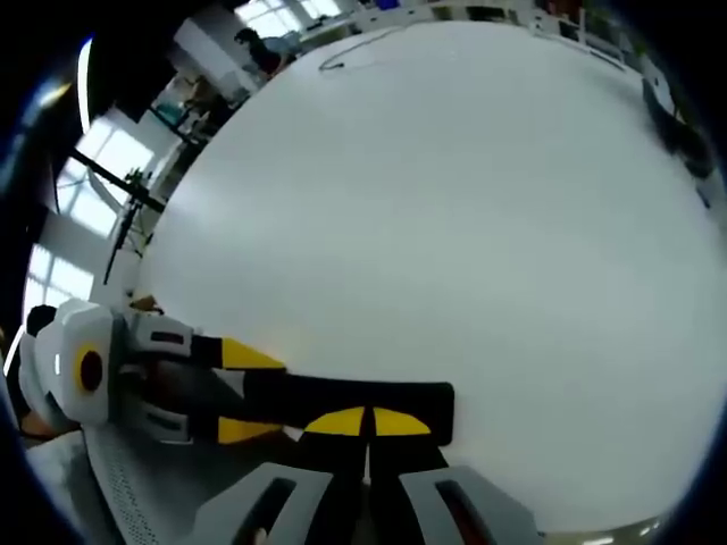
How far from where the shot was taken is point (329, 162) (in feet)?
0.769

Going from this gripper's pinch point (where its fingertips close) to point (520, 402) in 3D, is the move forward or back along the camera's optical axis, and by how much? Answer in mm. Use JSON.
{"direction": "back", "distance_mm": 20}

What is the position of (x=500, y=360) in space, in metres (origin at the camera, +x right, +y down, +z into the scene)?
(0.079, 0.040, 0.121)

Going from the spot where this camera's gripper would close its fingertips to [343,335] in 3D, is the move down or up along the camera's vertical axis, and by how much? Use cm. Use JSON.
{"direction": "up", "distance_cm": 2.5}

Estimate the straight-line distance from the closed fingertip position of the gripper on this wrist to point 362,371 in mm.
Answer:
27

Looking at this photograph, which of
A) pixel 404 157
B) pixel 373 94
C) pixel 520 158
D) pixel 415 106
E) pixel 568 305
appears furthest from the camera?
pixel 373 94

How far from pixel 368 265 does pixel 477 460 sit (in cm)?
15.2

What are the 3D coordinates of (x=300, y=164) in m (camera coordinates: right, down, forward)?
(-0.080, -0.157, 0.257)

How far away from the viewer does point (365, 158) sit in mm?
216

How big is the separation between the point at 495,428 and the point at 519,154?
213 mm

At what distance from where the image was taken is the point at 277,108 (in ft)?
1.299

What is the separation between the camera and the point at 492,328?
0.129m

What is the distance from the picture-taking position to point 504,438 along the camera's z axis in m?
0.104

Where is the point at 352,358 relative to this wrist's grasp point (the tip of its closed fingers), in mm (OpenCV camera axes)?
(-20, -11, 29)

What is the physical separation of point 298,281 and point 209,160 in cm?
55.3

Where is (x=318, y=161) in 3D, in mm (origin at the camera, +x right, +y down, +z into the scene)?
(-54, -150, 244)

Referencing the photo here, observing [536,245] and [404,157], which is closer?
[536,245]

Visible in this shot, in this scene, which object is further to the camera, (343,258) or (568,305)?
(343,258)

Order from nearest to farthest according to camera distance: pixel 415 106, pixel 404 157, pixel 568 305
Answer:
pixel 568 305
pixel 404 157
pixel 415 106

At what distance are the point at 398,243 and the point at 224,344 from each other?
0.465 ft

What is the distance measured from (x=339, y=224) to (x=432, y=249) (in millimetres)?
83

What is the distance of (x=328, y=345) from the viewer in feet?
0.545

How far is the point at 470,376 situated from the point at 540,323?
2.14 inches

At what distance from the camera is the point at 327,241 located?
197mm

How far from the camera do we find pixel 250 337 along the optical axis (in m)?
0.197

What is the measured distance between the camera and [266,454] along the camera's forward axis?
5.75 inches

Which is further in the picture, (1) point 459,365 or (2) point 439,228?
(2) point 439,228
